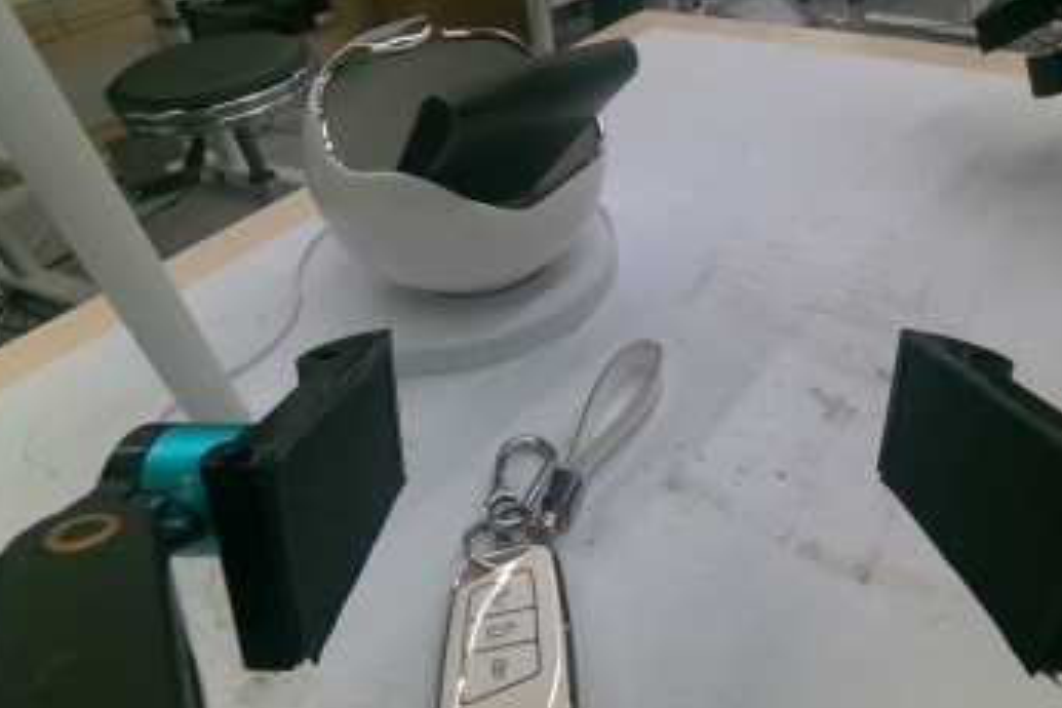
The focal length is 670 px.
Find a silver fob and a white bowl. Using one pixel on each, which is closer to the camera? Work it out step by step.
Silver fob: at (506, 672), depth ≈ 18.6 cm
White bowl: at (447, 244), depth ≈ 27.0 cm
Compare the depths: 18.6 < 27.0
Closer to the camera: silver fob
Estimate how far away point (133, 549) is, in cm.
6.1
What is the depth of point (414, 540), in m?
0.236
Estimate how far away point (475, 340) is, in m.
0.297
